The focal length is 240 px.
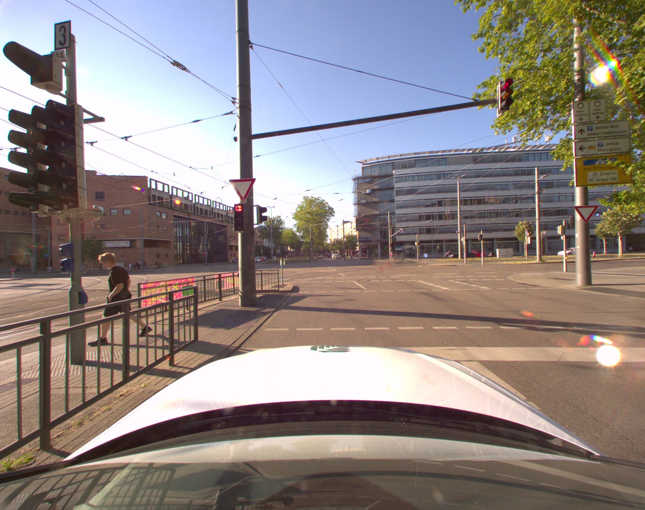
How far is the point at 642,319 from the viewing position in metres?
5.45

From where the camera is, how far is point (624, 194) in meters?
9.46

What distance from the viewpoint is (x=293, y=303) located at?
25.7 ft

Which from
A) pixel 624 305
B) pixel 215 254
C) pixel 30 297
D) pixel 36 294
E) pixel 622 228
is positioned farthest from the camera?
pixel 215 254

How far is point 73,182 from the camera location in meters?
3.15

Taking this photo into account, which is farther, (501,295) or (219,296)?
(219,296)

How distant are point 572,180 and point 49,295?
2487 cm

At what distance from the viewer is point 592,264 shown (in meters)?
21.3

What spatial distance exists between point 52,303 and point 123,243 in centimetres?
5442

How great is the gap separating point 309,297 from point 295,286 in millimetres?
3401

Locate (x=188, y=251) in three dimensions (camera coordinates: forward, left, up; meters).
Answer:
(64.11, 36.77, 0.53)

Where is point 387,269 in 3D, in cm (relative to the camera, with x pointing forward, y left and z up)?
(2280, -572, -147)

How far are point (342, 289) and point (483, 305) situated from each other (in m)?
5.25

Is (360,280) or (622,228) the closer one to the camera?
(360,280)

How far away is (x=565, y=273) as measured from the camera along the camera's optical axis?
14.9 meters

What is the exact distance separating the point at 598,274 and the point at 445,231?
4672 cm

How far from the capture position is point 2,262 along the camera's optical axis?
51218 mm

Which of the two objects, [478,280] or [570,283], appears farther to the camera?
[478,280]

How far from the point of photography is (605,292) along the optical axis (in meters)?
8.71

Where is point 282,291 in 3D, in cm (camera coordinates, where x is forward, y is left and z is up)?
(1026, 189, -158)

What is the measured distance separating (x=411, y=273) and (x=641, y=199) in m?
11.3

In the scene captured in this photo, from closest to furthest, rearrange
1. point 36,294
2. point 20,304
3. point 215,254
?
point 20,304, point 36,294, point 215,254

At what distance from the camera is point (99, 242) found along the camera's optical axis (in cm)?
4784
